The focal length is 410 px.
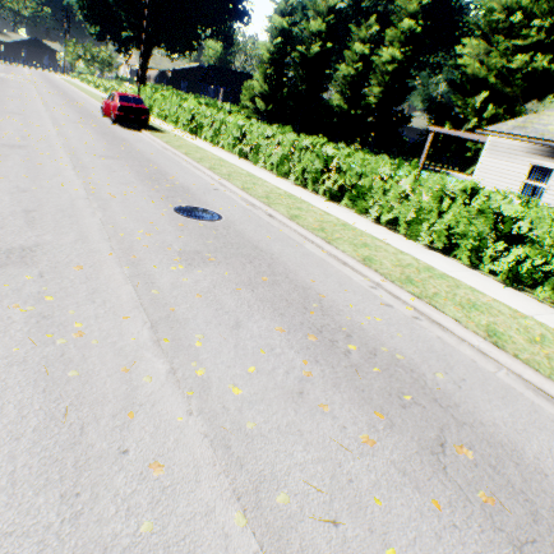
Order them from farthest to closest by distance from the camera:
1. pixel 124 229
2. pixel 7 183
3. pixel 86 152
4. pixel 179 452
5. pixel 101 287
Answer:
pixel 86 152, pixel 7 183, pixel 124 229, pixel 101 287, pixel 179 452

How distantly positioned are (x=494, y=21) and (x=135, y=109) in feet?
126

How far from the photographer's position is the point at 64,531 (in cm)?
239

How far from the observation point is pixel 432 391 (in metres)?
4.85

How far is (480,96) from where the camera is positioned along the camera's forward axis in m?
41.4

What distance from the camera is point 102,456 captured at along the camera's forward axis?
2911 mm

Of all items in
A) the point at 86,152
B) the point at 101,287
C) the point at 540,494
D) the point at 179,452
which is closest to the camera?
the point at 179,452

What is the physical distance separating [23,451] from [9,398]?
1.85 ft

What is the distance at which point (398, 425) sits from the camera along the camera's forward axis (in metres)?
4.13

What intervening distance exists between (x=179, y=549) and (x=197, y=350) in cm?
206

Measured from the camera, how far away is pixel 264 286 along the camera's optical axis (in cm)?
631

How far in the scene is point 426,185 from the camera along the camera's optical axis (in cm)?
1041

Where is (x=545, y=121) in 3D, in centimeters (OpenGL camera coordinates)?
(1074, 634, -1745)

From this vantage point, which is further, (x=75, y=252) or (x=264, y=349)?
(x=75, y=252)

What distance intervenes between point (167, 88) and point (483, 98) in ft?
147

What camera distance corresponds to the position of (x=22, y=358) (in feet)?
11.7

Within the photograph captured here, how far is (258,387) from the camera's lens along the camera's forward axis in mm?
4083

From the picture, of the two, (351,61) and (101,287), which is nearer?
(101,287)

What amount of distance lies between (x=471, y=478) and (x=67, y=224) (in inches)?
258

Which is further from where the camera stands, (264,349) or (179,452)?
(264,349)

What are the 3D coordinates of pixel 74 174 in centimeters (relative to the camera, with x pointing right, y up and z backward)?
(-517, 262, -976)

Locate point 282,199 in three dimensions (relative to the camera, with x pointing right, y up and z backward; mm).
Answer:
(113, 2300, -12008)

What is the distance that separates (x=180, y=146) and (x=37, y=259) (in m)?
13.9
